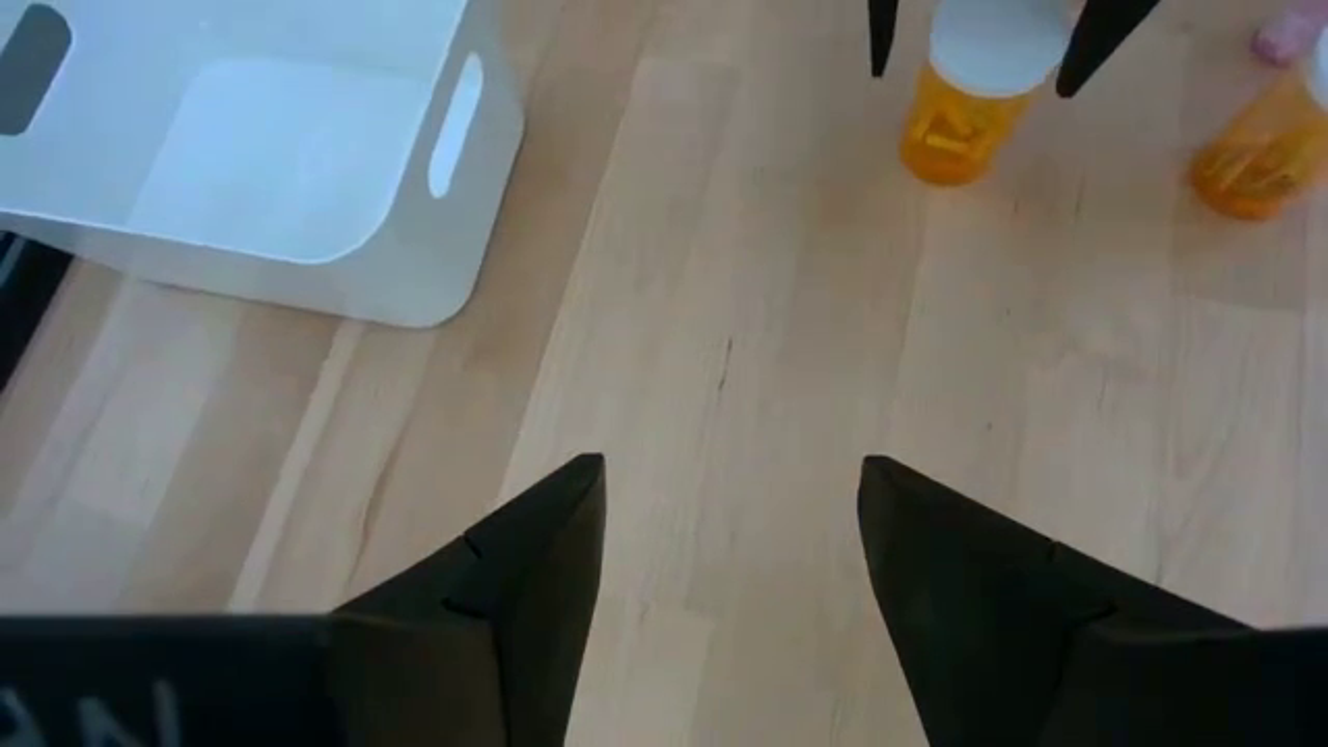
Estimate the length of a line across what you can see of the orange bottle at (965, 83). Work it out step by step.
Real size ≈ 3.8 cm
Opposite edges: (922, 72), (1030, 100)
Size in pixels = √((1030 - 922)² + (100 - 72)²) = 112 px
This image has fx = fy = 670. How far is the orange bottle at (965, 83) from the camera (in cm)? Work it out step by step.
Depth = focal length × real size / size in pixels = 670 × 3.8 / 112 = 22.7 cm
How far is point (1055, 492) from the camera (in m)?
0.246
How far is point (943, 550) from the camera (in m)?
0.079
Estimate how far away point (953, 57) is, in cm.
22.6
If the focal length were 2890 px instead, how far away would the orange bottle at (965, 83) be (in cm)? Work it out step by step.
Depth = focal length × real size / size in pixels = 2890 × 3.8 / 112 = 98.1 cm
